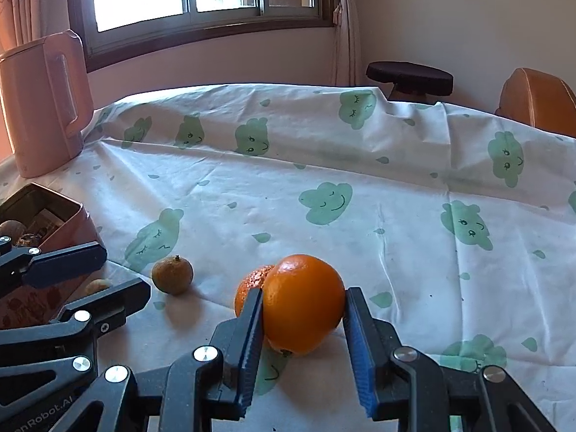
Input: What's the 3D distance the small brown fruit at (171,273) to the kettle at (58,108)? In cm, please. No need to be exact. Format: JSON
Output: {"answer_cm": 38}
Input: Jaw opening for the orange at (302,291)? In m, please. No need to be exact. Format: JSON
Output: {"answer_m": 0.03}
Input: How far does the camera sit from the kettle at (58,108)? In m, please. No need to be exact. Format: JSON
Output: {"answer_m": 0.33}
